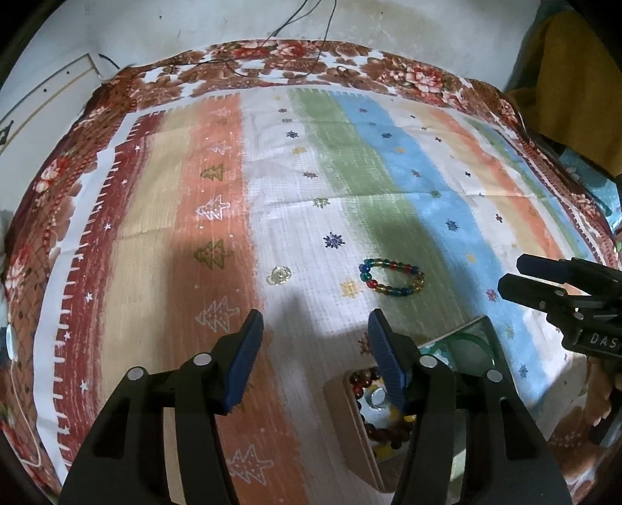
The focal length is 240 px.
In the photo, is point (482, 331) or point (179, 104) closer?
point (482, 331)

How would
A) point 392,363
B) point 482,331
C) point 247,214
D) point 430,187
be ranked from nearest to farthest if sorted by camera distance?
point 392,363, point 482,331, point 247,214, point 430,187

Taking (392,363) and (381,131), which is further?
(381,131)

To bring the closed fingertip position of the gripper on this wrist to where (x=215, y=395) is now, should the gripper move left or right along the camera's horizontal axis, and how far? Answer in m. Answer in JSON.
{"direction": "left", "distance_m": 0.031}

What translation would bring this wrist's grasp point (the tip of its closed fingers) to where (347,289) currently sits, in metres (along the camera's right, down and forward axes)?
(0.033, -0.001, 0.107)

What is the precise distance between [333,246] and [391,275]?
2.86 inches

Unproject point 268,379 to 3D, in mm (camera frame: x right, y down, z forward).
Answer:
(-39, 102, 177)

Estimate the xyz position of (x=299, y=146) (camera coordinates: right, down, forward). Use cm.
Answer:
(-2.4, -17.9, 36.0)

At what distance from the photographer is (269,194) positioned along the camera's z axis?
29.3cm

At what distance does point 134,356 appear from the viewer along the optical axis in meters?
0.164

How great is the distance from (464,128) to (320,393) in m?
0.795

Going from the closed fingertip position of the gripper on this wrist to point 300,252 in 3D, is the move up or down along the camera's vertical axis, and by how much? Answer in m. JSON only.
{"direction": "up", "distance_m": 0.039}

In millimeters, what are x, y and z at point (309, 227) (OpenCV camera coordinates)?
(-6, -34, 275)

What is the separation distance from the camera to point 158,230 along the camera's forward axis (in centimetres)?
24.4

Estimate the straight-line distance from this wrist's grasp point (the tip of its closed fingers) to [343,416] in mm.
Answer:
77

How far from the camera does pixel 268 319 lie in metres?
0.209

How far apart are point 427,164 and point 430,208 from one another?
126mm

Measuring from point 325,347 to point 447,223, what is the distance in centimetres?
25.3

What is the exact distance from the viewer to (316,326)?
8.37 inches

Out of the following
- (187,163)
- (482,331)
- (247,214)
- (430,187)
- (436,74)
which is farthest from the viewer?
(436,74)

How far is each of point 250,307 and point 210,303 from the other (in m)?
0.040

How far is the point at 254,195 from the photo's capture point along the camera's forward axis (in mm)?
290

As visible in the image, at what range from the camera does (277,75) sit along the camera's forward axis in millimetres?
551

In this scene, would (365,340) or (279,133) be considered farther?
(279,133)

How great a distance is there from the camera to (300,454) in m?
0.144

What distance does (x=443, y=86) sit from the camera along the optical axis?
2.286ft
